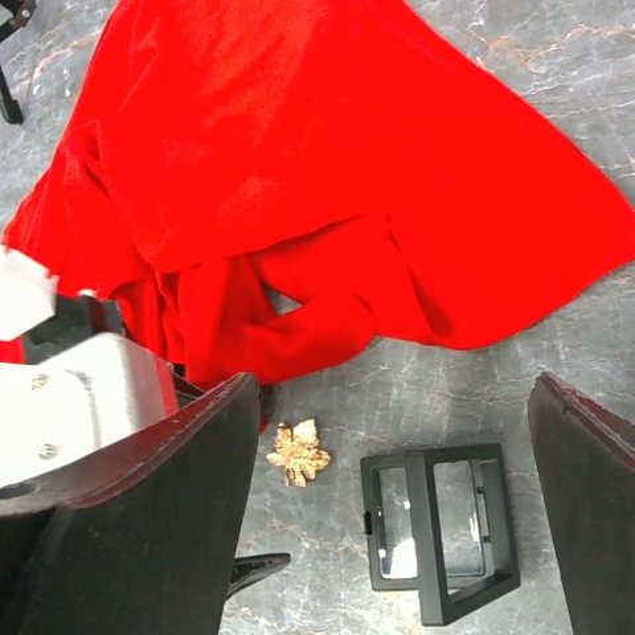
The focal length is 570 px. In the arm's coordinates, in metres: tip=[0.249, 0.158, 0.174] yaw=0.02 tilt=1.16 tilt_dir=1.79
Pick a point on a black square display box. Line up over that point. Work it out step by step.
Black square display box: at (435, 561)
Where the gripper would land: (521, 418)
Offset right in the picture ≈ -0.022 m
Offset up in the picture ≈ -0.060 m
Picture right, in the arm's axes = (cos(yaw), sin(yaw)) = (cos(0.02), sin(0.02)) = (1.000, 0.020)
Picture up, in the arm's axes = (-sin(yaw), cos(yaw)) = (-0.020, 1.000)
Move = offset right * picture right + offset up * picture up = -0.022 * (1.000, 0.020) + (-0.060) * (-0.020, 1.000) = (-0.021, -0.060) m
Target = tip + move = (0.249, 0.158) + (-0.021, -0.060) = (0.228, 0.098) m
Length of the move = sqrt((-0.021)^2 + (-0.060)^2) = 0.064 m
Lined up before moving (within 0.02 m)? 0.064 >= 0.02, so no
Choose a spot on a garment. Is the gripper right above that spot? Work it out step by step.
Garment: at (298, 158)
Where the gripper would land: (521, 418)
Offset right in the picture ≈ -0.134 m
Offset up in the picture ≈ 0.169 m
Picture right, in the arm's axes = (cos(yaw), sin(yaw)) = (cos(0.02), sin(0.02)) = (1.000, 0.020)
Picture up, in the arm's axes = (-sin(yaw), cos(yaw)) = (-0.020, 1.000)
Move = offset right * picture right + offset up * picture up = -0.134 * (1.000, 0.020) + 0.169 * (-0.020, 1.000) = (-0.137, 0.166) m
Target = tip + move = (0.249, 0.158) + (-0.137, 0.166) = (0.112, 0.324) m
Length of the move = sqrt((-0.137)^2 + 0.166^2) = 0.215 m
Lined up (within 0.02 m)? 0.215 >= 0.02, so no
